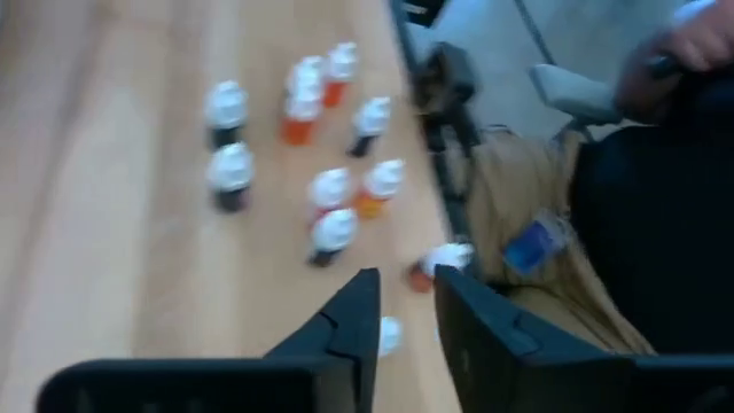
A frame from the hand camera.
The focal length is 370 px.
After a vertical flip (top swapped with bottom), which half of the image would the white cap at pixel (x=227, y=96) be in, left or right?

left

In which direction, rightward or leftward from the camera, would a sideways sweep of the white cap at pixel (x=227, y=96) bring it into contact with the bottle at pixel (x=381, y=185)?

rightward

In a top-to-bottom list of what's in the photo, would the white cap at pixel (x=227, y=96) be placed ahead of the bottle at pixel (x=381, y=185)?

yes

